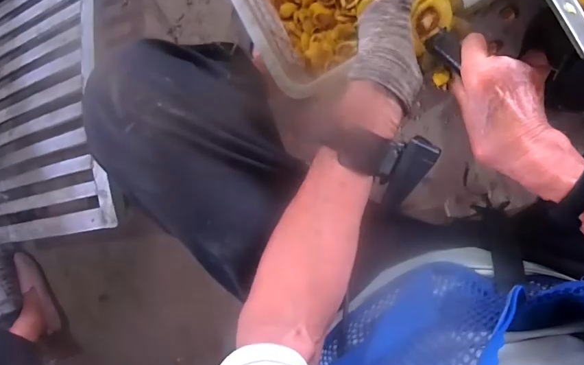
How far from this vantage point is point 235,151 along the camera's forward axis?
38.3 cm

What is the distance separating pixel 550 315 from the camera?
11.37 inches

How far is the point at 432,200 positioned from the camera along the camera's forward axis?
2.400 ft

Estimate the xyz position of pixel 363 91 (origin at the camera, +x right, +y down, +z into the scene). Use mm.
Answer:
(61, -79, 355)

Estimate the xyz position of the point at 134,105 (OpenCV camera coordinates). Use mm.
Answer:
(-140, -59, 344)

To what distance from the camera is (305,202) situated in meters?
0.365

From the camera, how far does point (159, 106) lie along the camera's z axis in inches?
13.78

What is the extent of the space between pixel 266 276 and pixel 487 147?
224 mm

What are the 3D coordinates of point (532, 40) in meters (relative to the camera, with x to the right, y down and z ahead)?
(0.417, -0.249, 0.623)

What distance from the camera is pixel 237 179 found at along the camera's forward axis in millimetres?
379

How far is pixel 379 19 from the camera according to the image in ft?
1.156

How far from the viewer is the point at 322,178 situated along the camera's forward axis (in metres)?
0.363

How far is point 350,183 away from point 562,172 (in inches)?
7.21

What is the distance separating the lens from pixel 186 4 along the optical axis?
86.4 centimetres

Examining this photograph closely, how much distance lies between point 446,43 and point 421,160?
12.0 cm
